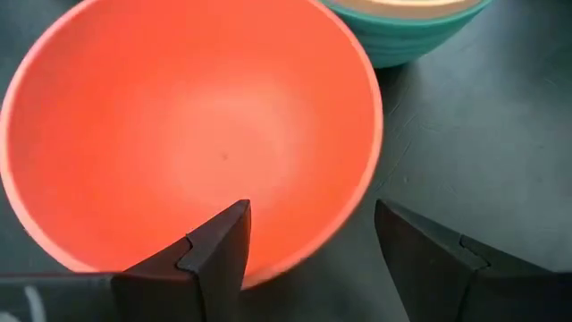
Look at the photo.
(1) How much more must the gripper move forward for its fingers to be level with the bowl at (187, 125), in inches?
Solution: 3.0
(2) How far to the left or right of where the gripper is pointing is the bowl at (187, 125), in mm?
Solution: 72 to the left
